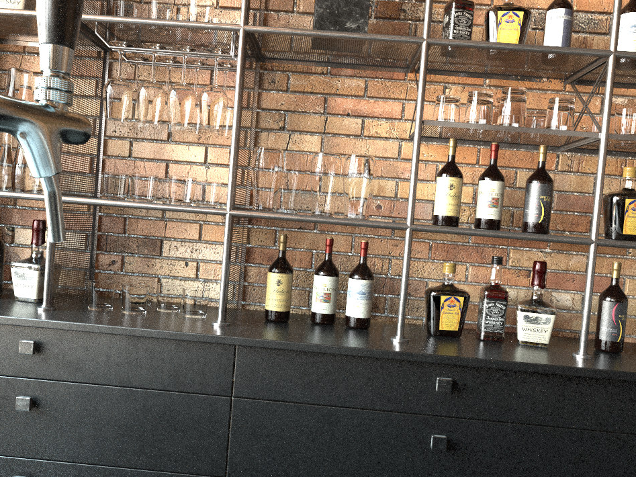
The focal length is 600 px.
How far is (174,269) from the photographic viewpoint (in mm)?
2235

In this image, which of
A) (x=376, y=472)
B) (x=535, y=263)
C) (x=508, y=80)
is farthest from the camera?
(x=508, y=80)

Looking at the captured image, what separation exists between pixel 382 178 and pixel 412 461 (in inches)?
39.4

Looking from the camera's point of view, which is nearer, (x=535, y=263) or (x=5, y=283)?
(x=535, y=263)

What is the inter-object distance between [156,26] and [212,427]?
4.17 ft

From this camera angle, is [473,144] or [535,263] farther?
[473,144]

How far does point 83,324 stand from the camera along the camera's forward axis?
5.65ft

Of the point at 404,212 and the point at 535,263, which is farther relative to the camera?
the point at 404,212

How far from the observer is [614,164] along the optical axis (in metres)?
2.17

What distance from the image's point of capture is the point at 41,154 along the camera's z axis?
358 mm

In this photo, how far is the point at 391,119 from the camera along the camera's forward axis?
7.26 feet

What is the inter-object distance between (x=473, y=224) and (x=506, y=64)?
59cm

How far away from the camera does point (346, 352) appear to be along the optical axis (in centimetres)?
170

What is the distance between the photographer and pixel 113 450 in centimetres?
177

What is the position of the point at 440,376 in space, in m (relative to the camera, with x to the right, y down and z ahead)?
(0.36, 0.40, 1.73)

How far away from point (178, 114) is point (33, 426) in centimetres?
105

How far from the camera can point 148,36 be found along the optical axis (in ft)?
7.27

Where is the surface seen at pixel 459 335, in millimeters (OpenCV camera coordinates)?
(472, 324, 1989)

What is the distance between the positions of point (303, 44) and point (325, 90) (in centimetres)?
19

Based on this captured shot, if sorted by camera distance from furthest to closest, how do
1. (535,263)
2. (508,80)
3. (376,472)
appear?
(508,80) → (535,263) → (376,472)

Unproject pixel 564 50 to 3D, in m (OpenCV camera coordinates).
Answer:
(0.74, -0.57, 1.81)

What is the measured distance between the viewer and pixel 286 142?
221 cm

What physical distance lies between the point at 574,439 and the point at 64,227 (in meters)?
1.72
